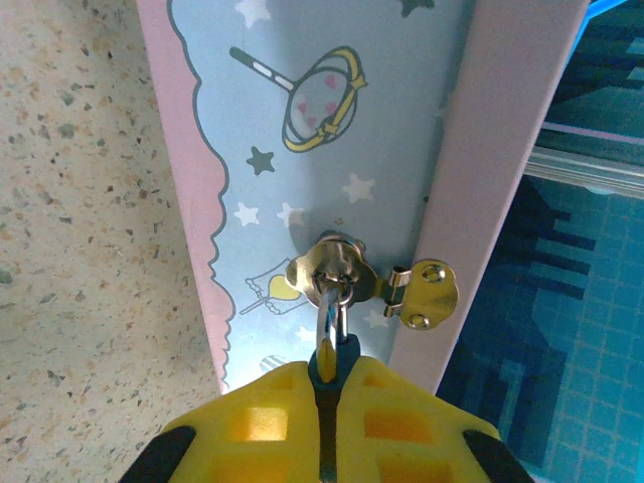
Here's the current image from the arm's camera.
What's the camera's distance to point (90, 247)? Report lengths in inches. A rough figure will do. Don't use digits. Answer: four inches
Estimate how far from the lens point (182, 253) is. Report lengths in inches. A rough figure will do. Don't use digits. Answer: five inches
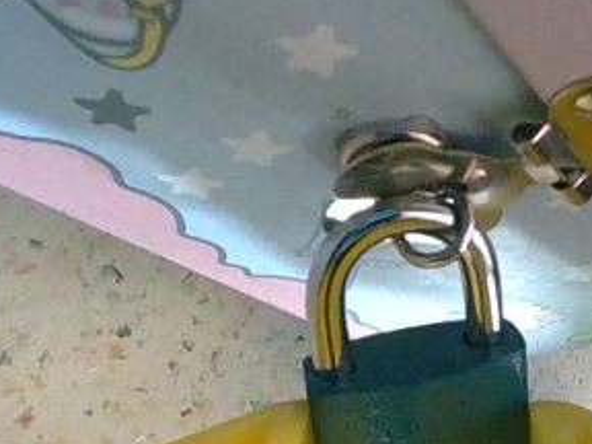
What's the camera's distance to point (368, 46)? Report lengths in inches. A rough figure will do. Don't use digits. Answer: three inches
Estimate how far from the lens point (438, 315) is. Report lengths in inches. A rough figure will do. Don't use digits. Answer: five inches
